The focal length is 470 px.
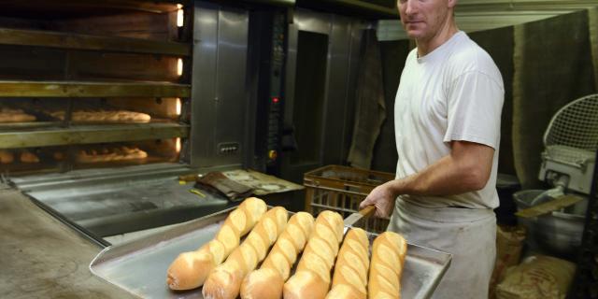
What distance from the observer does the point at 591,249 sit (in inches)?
107

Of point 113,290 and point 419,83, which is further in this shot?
point 419,83

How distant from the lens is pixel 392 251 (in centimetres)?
139

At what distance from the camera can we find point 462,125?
1487 mm

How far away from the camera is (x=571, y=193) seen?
10.6 feet

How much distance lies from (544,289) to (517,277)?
0.17 metres

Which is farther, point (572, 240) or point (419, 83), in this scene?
point (572, 240)

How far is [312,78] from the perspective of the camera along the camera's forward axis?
3844mm

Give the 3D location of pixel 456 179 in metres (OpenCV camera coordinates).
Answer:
(0.51, 0.10, 1.53)

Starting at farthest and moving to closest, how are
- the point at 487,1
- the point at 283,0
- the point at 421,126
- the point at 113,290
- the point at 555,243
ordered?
the point at 487,1 → the point at 555,243 → the point at 283,0 → the point at 421,126 → the point at 113,290

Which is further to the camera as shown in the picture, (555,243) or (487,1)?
(487,1)

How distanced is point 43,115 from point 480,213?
2246mm

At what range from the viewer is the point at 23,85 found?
2225 mm

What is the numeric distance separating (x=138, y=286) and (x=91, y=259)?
0.40 meters

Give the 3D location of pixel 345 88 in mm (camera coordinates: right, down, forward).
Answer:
(395, -523, 4016)

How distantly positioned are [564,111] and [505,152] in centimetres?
66

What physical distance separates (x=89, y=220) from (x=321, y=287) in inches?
53.4

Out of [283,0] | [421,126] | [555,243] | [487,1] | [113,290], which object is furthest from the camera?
[487,1]

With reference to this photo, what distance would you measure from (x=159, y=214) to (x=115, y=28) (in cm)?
159

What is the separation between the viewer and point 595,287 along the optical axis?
9.04ft

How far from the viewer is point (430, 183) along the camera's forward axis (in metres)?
1.59

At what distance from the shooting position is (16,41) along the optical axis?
2.16 metres

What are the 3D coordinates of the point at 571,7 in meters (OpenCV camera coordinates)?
(2.07, -1.08, 3.58)
